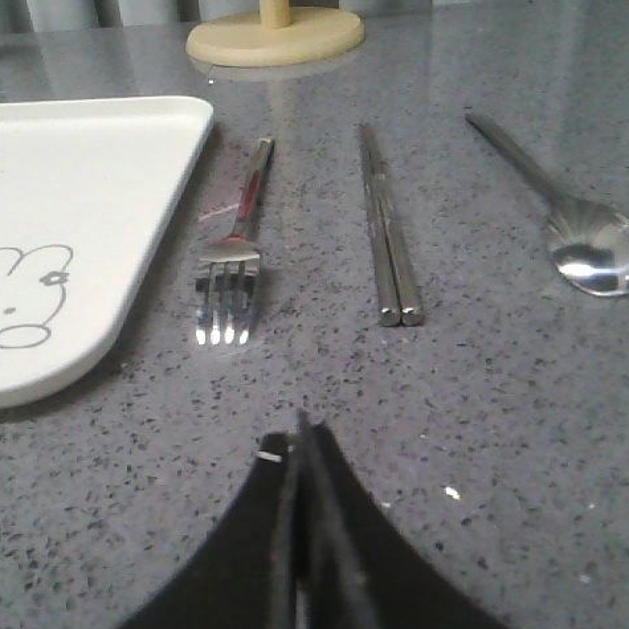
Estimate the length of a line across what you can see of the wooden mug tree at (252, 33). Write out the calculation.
Real size ≈ 14.3 cm
Edges: (189, 36), (363, 28)
Size in the image = √((363 − 189)² + (36 − 28)²) = 174 px
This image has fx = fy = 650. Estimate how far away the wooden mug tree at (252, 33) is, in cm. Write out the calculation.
Depth = focal length × real size / size in the image = 650 × 14.3 / 174 = 53.4 cm
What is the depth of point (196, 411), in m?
0.199
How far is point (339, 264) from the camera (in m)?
0.260
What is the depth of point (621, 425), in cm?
18.1
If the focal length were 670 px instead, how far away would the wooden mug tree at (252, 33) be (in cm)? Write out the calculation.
Depth = focal length × real size / size in the image = 670 × 14.3 / 174 = 55.1 cm
